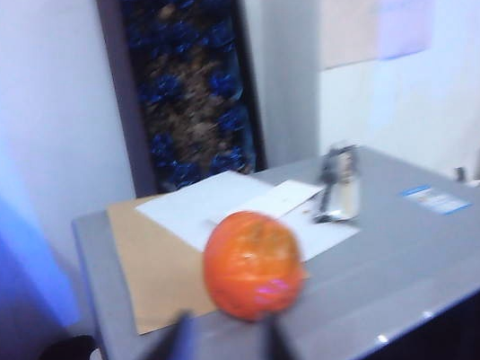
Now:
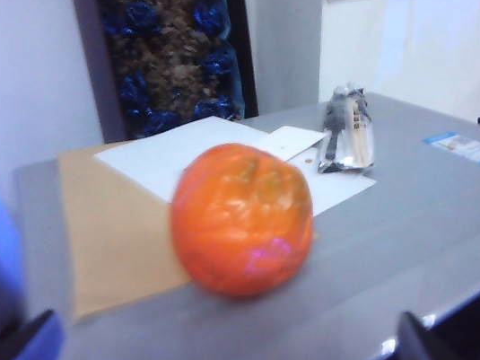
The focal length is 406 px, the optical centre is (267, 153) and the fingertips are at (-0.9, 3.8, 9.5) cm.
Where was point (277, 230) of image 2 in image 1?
[276, 273]
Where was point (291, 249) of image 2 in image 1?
[286, 286]
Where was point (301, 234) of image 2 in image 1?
[293, 276]
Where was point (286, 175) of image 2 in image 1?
[282, 234]
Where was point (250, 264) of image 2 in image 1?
[259, 297]
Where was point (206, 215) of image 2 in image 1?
[228, 263]
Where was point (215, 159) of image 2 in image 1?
[234, 224]
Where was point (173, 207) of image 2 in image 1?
[205, 257]
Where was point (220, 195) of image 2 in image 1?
[237, 250]
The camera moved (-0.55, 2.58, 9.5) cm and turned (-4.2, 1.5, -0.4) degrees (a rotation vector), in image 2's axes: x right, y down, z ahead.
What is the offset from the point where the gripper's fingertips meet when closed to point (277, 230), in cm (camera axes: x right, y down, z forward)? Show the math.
In image 1: (276, 273)
Lens distortion: small, but the point shifts too little to triangulate reliably
Depth by eye ≈ 18.5 cm
Right of the camera = (x - centre x) · depth / focal length = (277 - 267) · 18.5 / 406 = 0.5 cm
Down from the camera = (y - centre y) · depth / focal length = (230 - 153) · 18.5 / 406 = 3.5 cm
From the fingertips = (right, down, depth) - fingertips = (0.5, 3.5, 18.5) - (-0.9, 3.8, 9.5) = (1.4, -0.3, 9.0) cm
Between the fingers? no
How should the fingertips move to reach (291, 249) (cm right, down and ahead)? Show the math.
In image 1: (286, 286)
Lens distortion: small, but the point shifts too little to triangulate reliably
Depth by eye ≈ 19.1 cm
Right of the camera = (x - centre x) · depth / focal length = (291 - 267) · 19.1 / 406 = 1.1 cm
Down from the camera = (y - centre y) · depth / focal length = (249 - 153) · 19.1 / 406 = 4.5 cm
From the fingertips = (right, down, depth) - fingertips = (1.1, 4.5, 19.1) - (-0.9, 3.8, 9.5) = (2.0, 0.7, 9.6) cm
Between the fingers? no
